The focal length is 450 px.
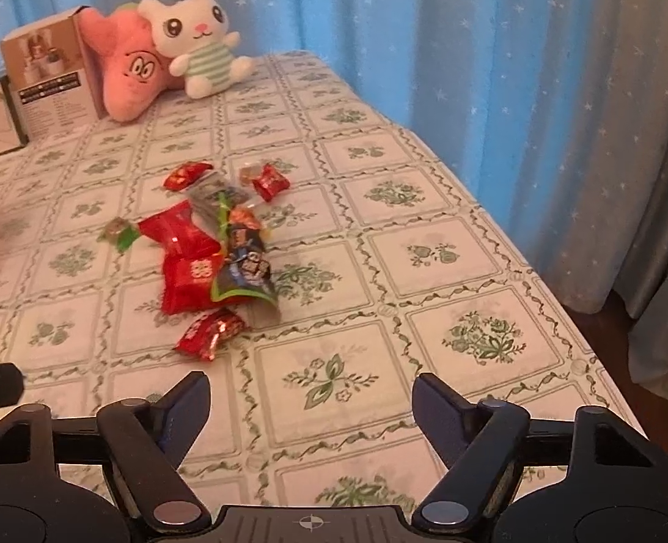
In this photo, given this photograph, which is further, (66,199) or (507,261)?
(66,199)

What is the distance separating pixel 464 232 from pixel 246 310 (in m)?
0.18

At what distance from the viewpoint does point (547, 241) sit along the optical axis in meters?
1.19

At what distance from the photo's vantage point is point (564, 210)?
1.11 m

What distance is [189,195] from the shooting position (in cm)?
40.6

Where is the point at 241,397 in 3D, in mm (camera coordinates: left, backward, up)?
(54, -260, -75)

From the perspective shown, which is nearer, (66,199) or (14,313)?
(14,313)

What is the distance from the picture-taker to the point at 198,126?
21.60 inches

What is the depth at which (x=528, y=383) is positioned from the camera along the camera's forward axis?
25.1 cm

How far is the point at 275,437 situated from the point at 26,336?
0.22m

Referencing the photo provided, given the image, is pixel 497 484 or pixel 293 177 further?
pixel 293 177

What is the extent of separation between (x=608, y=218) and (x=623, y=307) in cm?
38.4

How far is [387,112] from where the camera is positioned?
3.116 feet

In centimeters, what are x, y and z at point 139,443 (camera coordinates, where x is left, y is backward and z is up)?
(3.5, -7.4, -3.1)

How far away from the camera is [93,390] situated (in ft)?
0.87

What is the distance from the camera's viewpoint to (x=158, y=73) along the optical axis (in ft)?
2.02

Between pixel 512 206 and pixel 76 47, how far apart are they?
1.07 meters

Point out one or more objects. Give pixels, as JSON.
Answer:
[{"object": "snacks", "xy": [214, 246]}]
